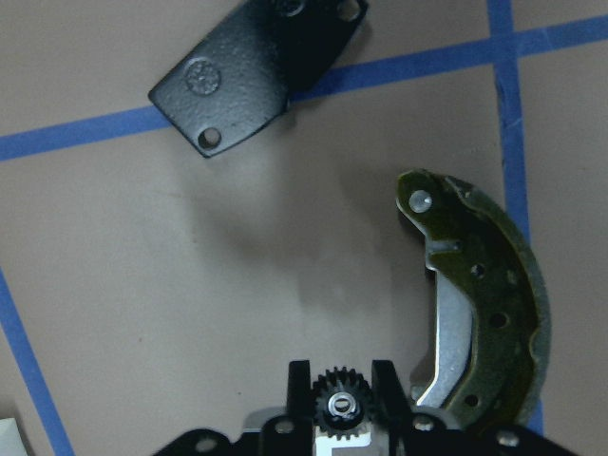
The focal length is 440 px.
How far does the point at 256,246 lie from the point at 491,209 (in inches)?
3.83

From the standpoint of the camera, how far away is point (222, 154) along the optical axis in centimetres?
18.1

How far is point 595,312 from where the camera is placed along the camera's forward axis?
202 mm

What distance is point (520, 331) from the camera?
0.182 meters

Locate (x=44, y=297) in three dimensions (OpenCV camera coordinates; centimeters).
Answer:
(-11.8, 3.1, 19.5)

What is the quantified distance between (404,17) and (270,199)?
8.8cm

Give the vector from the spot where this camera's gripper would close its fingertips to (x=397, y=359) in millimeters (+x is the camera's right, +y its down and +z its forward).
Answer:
(30, 3, 45)

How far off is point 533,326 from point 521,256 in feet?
0.102

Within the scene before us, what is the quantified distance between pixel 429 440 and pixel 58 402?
0.599ft

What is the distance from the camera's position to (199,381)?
0.682 feet

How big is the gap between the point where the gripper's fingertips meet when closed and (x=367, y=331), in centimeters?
4.6

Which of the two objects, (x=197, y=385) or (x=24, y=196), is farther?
(x=197, y=385)

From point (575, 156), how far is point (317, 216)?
111 millimetres

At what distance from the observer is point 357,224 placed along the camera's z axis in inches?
7.51

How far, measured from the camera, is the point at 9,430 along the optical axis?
0.208m

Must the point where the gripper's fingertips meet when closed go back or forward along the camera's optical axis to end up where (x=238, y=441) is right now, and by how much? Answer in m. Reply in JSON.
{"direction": "back", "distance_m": 0.047}

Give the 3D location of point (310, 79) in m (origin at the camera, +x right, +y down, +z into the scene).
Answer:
(0.001, -0.056, 0.166)

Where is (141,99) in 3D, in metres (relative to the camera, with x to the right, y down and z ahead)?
(-0.066, -0.051, 0.175)

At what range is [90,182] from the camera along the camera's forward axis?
0.183m

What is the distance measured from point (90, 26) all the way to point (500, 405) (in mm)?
228

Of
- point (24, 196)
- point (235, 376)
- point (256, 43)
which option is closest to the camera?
point (256, 43)

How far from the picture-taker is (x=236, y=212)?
188 mm

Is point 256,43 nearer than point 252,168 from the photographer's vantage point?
Yes

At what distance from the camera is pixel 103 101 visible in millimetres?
175

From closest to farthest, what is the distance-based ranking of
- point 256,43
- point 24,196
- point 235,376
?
point 256,43 → point 24,196 → point 235,376

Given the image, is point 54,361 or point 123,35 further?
point 54,361

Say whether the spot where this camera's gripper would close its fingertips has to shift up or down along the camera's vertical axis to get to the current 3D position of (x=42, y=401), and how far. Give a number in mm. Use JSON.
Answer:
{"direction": "down", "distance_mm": 25}
